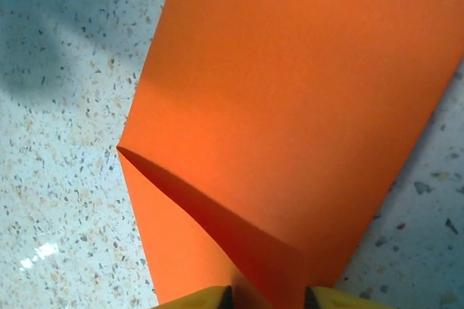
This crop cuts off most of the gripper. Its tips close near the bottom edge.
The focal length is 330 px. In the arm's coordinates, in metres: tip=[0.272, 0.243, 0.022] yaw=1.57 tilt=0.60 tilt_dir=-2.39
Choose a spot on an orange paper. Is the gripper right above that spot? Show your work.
Orange paper: pixel (289, 91)
Where the gripper would land: (283, 289)
Offset right in the picture ≈ 0.003 m
Offset up in the picture ≈ 0.062 m
Picture right, in the arm's axes = (cos(yaw), sin(yaw)) = (cos(1.57), sin(1.57)) = (0.001, 1.000)
Picture up, in the arm's axes = (-sin(yaw), cos(yaw)) = (-1.000, 0.001)
Move = offset right × picture right + offset up × picture up = 0.003 × (0.001, 1.000) + 0.062 × (-1.000, 0.001) = (-0.062, 0.003) m
New position = tip + move = (0.272, 0.243) + (-0.062, 0.003) = (0.210, 0.246) m
Length of the move = √((-0.062)² + 0.003²) = 0.062 m
Lined up (within 0.02 m)? 0.062 ≥ 0.02, so no
